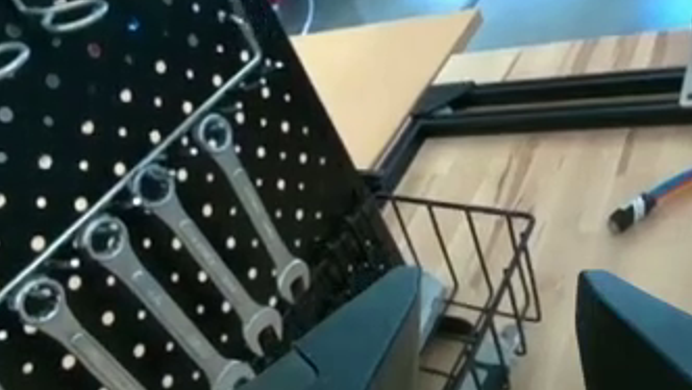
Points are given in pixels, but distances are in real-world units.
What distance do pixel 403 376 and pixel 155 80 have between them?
1.007 ft

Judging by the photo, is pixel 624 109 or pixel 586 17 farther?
pixel 586 17

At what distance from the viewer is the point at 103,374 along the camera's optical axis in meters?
0.323

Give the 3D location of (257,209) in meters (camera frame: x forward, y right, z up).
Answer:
(0.412, -0.051, -0.009)

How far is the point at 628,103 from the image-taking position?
0.631 meters

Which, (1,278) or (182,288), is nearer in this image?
(1,278)

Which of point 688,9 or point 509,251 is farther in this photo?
point 688,9

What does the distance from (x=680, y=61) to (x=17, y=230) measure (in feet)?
2.018

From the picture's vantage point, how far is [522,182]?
63.5 cm

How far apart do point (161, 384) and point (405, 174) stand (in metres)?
0.429

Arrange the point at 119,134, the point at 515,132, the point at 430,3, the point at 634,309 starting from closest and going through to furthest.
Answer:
the point at 634,309
the point at 119,134
the point at 515,132
the point at 430,3

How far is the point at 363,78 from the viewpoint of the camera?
0.988 m

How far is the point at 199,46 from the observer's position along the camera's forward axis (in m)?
0.384

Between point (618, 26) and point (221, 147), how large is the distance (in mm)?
2366

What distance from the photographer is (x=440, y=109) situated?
765 mm

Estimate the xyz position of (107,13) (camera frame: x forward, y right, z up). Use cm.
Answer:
(33.9, -11.2, 8.7)

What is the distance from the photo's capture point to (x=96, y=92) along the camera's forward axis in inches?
13.13

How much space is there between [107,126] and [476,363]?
0.259 m

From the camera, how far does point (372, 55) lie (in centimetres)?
105.1

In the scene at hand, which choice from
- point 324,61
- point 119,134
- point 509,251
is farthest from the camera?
point 324,61

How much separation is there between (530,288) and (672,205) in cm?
13.9

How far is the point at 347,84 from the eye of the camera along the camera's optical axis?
999 mm

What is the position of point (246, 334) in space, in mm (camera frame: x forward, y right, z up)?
(393, -54, -79)
